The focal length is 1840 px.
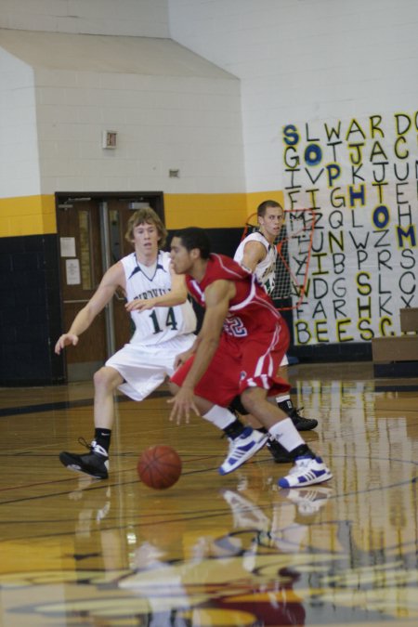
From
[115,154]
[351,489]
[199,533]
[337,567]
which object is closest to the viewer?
[337,567]

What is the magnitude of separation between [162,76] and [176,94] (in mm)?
363

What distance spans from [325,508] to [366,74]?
1660cm

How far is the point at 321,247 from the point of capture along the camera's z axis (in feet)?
86.2

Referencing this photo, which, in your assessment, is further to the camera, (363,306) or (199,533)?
(363,306)

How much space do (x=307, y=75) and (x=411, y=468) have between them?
610 inches

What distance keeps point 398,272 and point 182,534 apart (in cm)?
1702

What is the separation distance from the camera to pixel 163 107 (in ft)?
83.9

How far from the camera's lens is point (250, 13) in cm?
2665

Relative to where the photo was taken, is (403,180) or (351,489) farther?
(403,180)

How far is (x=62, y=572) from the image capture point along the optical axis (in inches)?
302

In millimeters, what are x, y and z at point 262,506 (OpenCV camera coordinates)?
(280, 1015, 9645)

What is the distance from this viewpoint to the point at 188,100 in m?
26.0

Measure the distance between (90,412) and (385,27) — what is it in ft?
29.6

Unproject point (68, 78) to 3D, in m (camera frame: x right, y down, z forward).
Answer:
(-1.83, -3.06, 23.89)

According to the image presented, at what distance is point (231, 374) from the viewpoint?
1065cm

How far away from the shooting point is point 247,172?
27.1 m

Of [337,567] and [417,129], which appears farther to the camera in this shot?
[417,129]

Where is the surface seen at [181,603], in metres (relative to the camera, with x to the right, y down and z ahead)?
(-0.10, 1.06, 6.72)

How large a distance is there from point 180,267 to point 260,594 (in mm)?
3641

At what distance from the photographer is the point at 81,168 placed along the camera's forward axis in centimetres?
2417

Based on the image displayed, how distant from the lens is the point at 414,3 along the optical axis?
24.6 metres

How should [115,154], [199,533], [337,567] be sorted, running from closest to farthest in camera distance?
[337,567]
[199,533]
[115,154]
